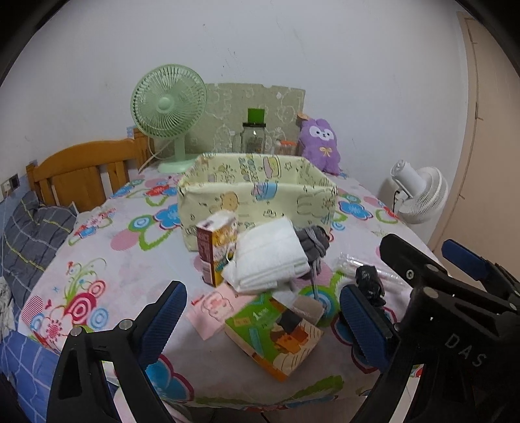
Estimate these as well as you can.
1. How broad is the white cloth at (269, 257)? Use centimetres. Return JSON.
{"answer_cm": 8.0}
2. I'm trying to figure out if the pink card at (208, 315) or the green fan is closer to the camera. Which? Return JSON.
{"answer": "pink card"}
